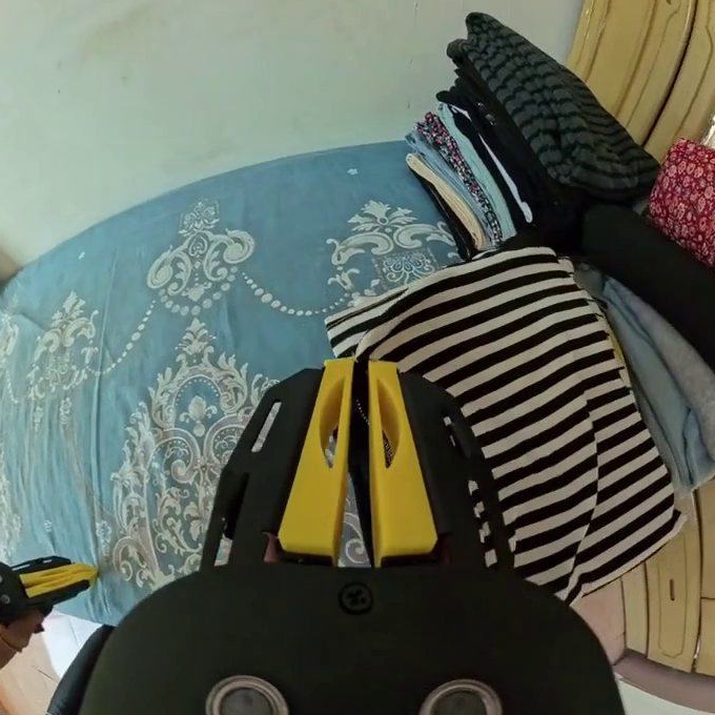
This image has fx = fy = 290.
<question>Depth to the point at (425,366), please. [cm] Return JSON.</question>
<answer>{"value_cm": 26.7}</answer>
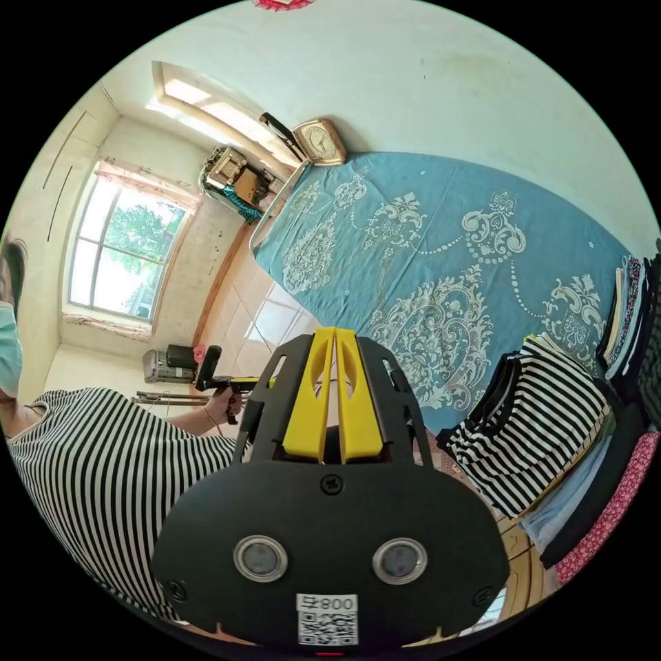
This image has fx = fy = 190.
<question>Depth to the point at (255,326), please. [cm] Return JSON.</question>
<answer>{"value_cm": 241.2}</answer>
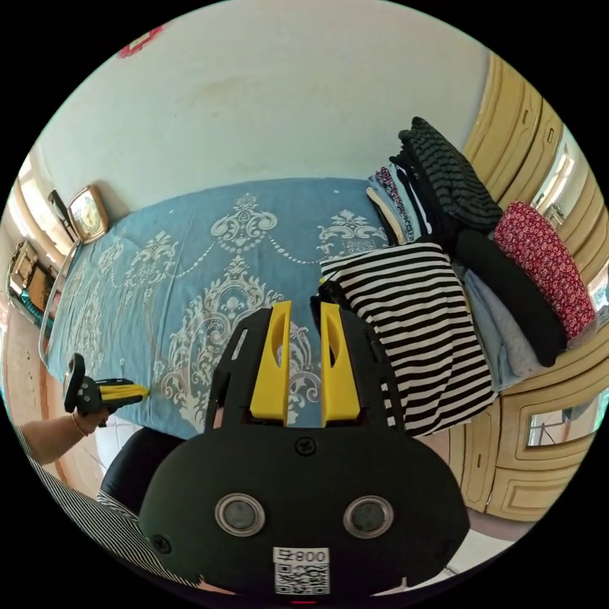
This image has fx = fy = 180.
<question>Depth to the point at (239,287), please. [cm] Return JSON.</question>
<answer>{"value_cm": 49.2}</answer>
